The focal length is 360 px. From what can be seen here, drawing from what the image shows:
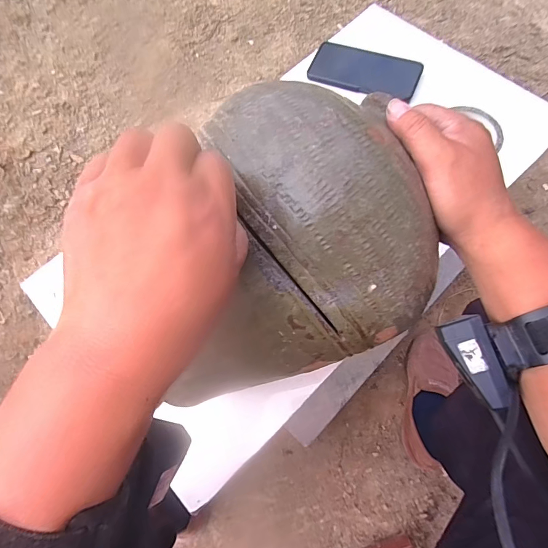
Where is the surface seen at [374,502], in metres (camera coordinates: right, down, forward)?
(0.188, 0.428, 0.685)

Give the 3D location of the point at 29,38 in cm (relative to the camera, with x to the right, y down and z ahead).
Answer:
(-77.8, -74.9, 116.1)

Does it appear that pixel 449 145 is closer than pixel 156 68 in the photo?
Yes

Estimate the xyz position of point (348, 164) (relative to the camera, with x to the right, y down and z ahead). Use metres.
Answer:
(0.047, -0.069, 0.228)

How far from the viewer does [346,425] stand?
73.6 centimetres

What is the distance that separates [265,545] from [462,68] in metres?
0.870

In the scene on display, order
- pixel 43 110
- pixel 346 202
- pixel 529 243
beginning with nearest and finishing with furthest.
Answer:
pixel 346 202 → pixel 529 243 → pixel 43 110

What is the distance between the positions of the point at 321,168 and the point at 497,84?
49.6 cm

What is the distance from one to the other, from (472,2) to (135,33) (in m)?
1.038

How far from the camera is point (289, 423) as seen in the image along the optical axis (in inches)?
27.82

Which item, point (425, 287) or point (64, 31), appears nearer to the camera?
point (425, 287)

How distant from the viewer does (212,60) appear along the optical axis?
1107 millimetres

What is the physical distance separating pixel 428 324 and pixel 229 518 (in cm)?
55.8

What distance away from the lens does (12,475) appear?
0.142 metres

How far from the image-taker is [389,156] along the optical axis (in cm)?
24.4

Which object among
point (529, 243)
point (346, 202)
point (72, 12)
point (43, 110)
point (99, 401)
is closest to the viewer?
point (99, 401)

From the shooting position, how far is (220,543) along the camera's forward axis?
680 mm

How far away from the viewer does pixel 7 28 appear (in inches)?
46.37

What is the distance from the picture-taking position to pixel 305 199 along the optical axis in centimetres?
22.8

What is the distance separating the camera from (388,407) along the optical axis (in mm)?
748

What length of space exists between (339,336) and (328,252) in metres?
0.071

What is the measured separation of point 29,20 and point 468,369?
62.82 inches

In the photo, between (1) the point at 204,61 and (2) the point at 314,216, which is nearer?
(2) the point at 314,216
